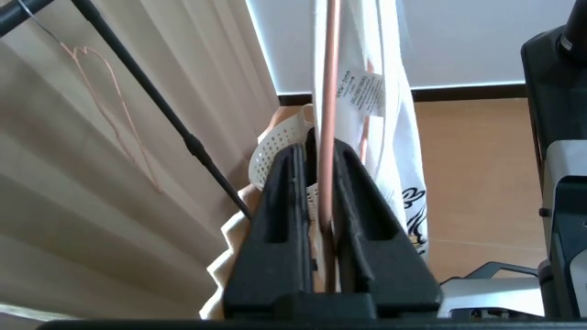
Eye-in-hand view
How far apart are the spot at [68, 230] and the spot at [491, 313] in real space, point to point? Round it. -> 115 cm
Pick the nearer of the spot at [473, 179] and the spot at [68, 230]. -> the spot at [68, 230]
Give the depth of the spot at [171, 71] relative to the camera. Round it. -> 99 cm
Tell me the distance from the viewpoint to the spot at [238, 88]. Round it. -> 142 cm
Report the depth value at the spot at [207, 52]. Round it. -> 117 cm
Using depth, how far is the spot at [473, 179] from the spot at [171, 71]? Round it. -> 132 cm
